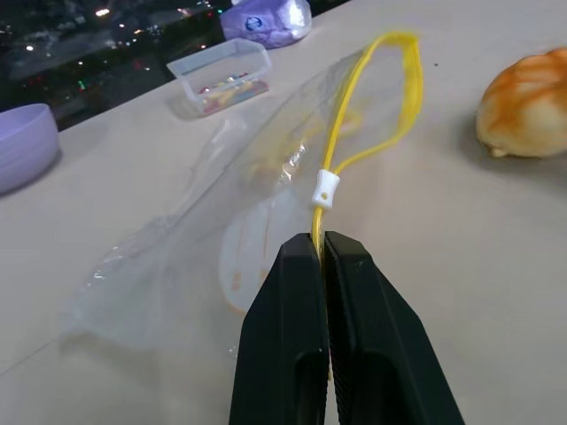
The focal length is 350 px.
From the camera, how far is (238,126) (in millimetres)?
349

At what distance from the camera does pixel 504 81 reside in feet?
0.664

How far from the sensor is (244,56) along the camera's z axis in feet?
1.563

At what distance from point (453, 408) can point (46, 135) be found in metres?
0.421

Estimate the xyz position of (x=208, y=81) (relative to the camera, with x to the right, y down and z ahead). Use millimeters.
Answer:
(-96, -181, 462)

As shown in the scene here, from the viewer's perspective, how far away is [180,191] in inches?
10.58

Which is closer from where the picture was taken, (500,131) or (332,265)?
(332,265)

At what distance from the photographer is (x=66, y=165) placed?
0.394 meters

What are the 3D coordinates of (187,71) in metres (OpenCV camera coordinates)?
(-0.130, -0.204, 0.484)

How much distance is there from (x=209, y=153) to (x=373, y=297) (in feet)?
0.885

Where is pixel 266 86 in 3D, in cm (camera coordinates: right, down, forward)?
(-1.7, -15.5, 41.1)

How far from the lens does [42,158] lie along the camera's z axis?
0.362 m

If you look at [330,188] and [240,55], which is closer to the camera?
[330,188]

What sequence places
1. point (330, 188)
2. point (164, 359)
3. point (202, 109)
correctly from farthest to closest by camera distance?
point (202, 109) → point (164, 359) → point (330, 188)

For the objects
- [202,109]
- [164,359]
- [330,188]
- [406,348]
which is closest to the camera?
[406,348]

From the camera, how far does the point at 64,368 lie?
6.64 inches

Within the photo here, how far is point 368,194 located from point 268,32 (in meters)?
0.434

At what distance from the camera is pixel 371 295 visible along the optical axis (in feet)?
0.223

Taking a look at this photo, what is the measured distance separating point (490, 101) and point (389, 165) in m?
0.068

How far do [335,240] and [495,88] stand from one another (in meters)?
0.183

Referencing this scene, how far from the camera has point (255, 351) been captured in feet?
0.200

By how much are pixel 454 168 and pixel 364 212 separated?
0.062m

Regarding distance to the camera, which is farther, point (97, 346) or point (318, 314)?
point (97, 346)
